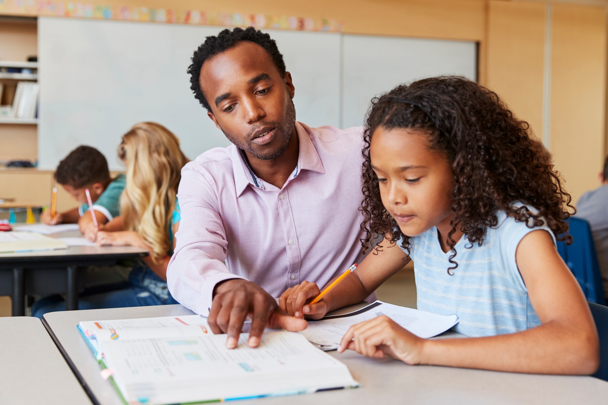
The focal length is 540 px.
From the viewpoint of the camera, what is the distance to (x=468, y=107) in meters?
0.98

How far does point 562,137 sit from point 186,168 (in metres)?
4.82

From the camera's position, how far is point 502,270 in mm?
970

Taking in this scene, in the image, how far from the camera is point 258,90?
1289 mm

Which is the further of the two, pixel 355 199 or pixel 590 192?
pixel 590 192

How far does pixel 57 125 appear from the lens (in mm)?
4320

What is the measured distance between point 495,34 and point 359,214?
4277mm

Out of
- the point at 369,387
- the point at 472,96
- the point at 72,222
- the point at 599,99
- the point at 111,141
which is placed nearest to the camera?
the point at 369,387

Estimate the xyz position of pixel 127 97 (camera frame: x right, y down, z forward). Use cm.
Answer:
(-143, -85, 443)

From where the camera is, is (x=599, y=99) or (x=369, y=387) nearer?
(x=369, y=387)

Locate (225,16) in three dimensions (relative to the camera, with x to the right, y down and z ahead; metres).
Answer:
(-0.65, -1.54, 4.52)

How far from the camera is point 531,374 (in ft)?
2.53

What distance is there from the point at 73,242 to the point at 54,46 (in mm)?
2568

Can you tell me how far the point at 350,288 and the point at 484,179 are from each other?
0.41 metres

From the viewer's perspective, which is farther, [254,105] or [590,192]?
[590,192]

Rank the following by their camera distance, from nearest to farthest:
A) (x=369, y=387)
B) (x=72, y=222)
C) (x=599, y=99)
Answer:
(x=369, y=387) → (x=72, y=222) → (x=599, y=99)

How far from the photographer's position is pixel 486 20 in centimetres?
507

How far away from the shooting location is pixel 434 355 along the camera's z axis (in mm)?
797

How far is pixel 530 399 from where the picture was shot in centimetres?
69

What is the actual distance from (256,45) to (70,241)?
147cm

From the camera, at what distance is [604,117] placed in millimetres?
5469

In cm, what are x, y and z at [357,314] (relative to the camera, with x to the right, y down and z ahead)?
(11, 23, 110)

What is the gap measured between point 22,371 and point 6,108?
414 cm
